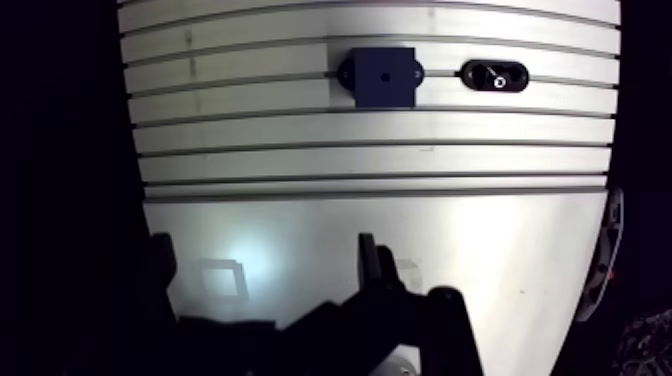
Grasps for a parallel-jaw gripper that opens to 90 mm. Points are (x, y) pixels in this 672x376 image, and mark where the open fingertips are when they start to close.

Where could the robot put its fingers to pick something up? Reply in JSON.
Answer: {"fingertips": [[348, 76], [417, 75]]}

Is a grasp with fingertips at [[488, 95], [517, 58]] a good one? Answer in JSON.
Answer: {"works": false, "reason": "slips"}

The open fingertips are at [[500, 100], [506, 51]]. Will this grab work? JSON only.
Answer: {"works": true}

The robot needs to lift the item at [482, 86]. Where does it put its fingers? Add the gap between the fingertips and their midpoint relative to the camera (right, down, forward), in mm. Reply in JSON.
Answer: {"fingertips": [[499, 93], [504, 58]], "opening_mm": 51, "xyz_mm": [234, -168, 472]}

